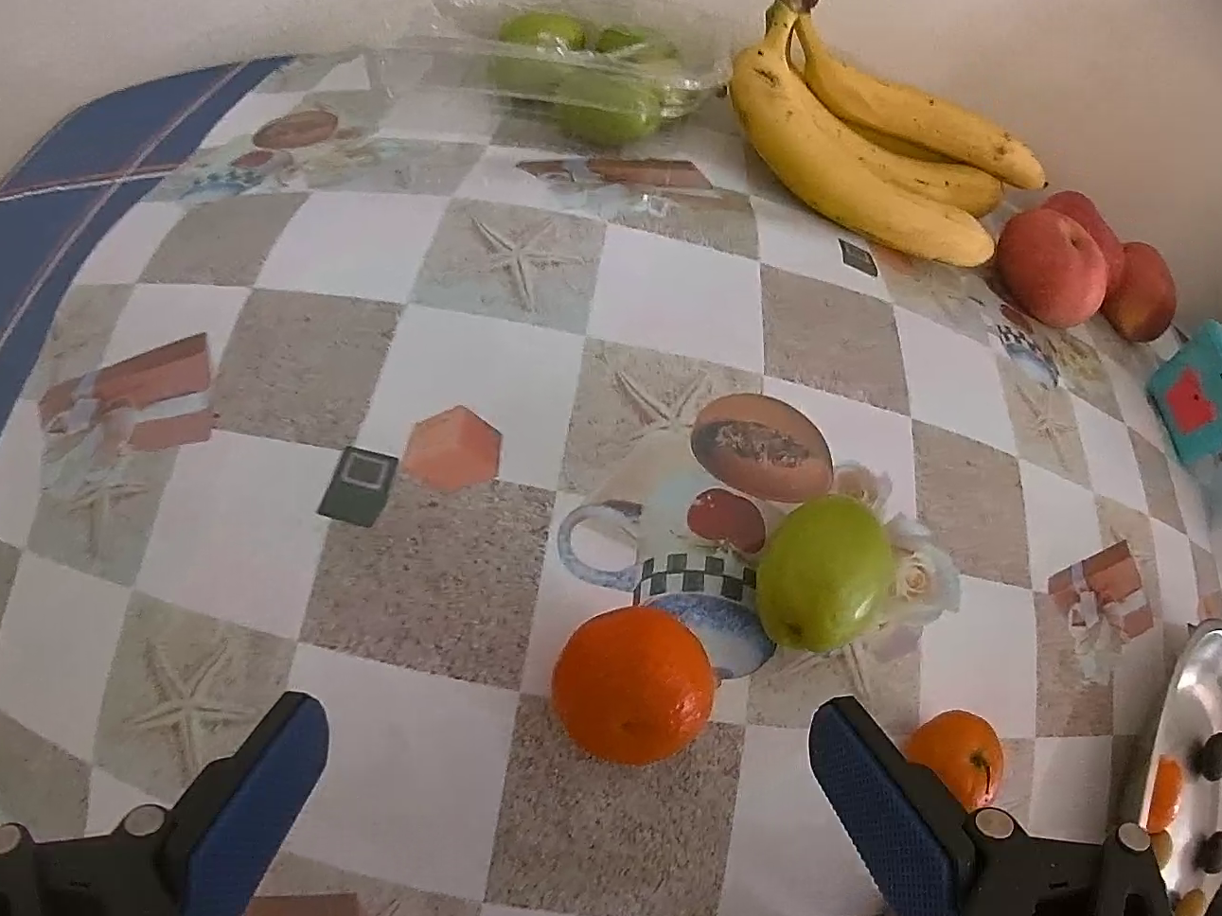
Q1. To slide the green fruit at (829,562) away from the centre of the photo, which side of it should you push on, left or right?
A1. left

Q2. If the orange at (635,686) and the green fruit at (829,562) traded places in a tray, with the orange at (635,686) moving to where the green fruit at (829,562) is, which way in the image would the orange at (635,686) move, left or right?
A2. right

